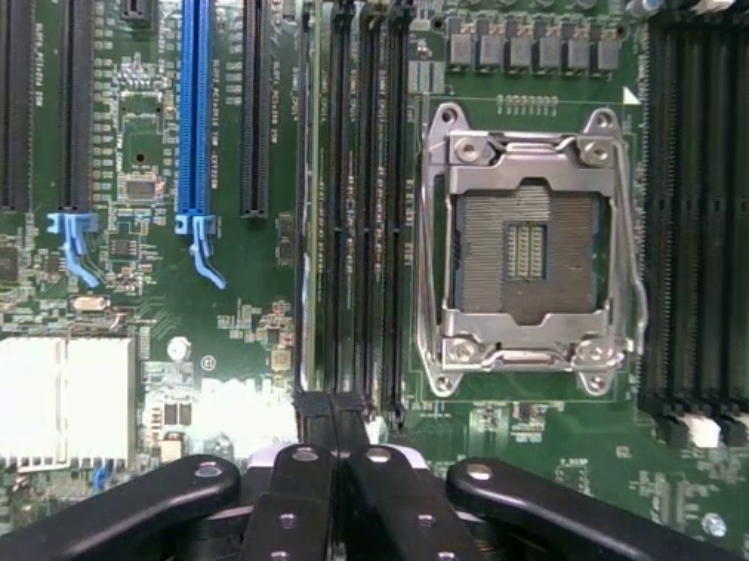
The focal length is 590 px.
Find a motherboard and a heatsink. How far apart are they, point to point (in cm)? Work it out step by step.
Motherboard: at (219, 141), depth ≈ 20.2 cm
Heatsink: at (64, 392), depth ≈ 19.2 cm
Gap across the image ≈ 9.8 cm
Depth gap = 20.2 − 19.2 = 1.0 cm
Distance = √(gap across the image² + depth gap²) = √(9.8² + 1.0²) = 9.9 cm
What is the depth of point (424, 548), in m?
0.08
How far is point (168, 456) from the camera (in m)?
0.20
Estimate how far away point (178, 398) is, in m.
0.20
